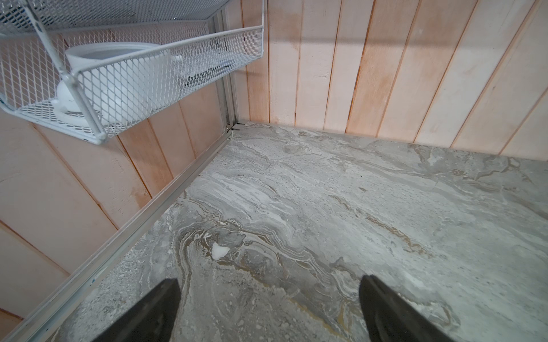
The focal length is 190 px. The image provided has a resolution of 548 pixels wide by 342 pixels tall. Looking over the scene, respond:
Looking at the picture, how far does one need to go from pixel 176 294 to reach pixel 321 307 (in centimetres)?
13.5

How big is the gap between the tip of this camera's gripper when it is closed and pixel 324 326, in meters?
0.107

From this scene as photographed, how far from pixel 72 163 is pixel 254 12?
37.3 cm

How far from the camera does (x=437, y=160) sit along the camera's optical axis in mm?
325

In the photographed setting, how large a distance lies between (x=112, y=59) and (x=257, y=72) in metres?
0.338

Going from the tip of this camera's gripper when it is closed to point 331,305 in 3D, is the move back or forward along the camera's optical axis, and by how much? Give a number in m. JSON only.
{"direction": "forward", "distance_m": 0.077}

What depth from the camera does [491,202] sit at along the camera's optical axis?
25.4 centimetres

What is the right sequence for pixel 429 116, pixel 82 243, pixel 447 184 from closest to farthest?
pixel 82 243 → pixel 447 184 → pixel 429 116

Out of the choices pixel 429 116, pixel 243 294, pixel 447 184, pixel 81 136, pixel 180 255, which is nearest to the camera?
pixel 81 136

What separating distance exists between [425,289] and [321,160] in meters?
0.208

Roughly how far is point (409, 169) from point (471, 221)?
3.94 inches

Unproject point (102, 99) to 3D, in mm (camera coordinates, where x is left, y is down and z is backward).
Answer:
(117, -50, -135)

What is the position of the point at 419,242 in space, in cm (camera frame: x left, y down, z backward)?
(-16.9, 7.1, -21.5)

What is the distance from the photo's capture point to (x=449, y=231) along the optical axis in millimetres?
224

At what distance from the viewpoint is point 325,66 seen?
378 mm

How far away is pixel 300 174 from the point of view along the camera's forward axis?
1.012 ft

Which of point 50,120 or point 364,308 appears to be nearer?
point 364,308

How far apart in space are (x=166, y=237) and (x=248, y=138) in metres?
0.234

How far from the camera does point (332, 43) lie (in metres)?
0.355

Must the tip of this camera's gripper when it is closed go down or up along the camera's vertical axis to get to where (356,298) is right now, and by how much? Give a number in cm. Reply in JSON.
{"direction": "down", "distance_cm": 5.6}

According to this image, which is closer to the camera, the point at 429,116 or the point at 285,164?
the point at 285,164

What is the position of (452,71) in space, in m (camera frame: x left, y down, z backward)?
(-0.307, -0.163, -0.320)

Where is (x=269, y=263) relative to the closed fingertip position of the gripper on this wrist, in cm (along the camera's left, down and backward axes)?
(-0.1, 3.8, -10.9)

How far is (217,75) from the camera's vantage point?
259 mm

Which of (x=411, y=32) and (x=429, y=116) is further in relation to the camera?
(x=429, y=116)

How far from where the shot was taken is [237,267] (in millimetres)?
202

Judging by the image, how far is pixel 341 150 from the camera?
0.355m
